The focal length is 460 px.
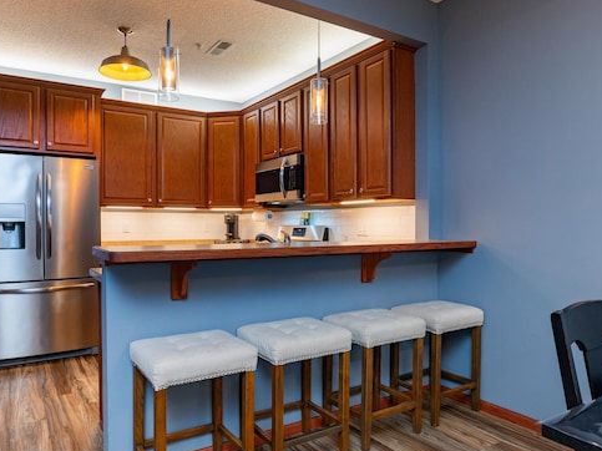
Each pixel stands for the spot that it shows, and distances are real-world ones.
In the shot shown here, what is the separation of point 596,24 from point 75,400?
3.76m

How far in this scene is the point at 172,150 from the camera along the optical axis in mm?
5019

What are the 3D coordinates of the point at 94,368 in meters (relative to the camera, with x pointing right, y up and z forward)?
(-1.70, -1.17, 3.78)

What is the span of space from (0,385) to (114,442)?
187 cm

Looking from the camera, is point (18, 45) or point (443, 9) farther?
point (18, 45)

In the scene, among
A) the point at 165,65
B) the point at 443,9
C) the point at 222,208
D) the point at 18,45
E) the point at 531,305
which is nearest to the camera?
the point at 165,65

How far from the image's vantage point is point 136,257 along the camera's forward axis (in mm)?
1740

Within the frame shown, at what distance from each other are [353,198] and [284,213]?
1.71 meters

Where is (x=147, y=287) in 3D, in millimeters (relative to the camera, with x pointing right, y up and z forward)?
(-704, -282, 2108)

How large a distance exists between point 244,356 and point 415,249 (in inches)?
46.0

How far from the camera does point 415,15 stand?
2986mm

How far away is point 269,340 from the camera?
2.03 metres

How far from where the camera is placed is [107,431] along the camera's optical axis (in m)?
2.05

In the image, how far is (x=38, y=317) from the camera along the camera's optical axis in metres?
3.84

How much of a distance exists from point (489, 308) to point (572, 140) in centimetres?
109

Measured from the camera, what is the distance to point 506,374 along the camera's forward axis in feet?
9.00

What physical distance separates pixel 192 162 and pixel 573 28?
3857 millimetres

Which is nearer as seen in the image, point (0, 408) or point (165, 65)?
point (165, 65)

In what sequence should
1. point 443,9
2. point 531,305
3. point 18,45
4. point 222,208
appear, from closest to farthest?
point 531,305 < point 443,9 < point 18,45 < point 222,208

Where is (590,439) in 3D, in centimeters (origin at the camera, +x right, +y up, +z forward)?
(51, -37, 81)

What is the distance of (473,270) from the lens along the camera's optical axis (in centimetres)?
292

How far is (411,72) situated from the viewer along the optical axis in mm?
3146

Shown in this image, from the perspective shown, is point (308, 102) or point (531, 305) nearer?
point (531, 305)
